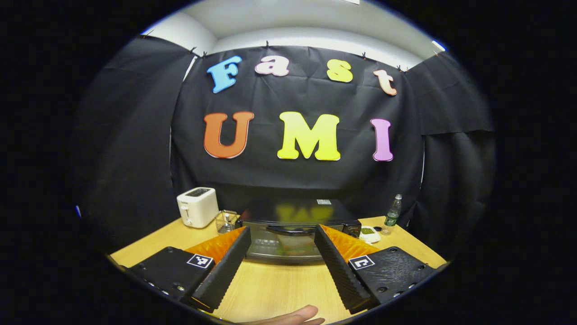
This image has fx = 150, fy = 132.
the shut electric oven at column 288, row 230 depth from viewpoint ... 0.307m
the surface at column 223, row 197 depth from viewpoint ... 0.770m
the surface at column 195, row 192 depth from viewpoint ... 0.576m
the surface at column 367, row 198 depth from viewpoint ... 0.754m
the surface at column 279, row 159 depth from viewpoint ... 0.775m
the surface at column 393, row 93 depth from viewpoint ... 0.718m
